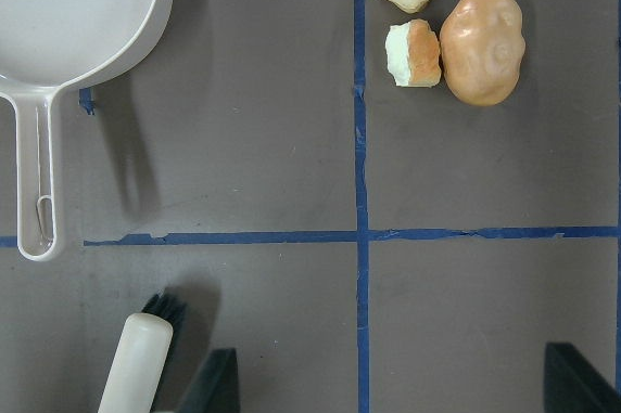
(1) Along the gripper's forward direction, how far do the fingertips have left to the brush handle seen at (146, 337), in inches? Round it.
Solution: 10 inches from the fingertips.
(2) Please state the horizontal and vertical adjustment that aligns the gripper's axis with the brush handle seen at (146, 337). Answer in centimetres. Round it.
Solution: Move the gripper 18 centimetres left and 11 centimetres down.
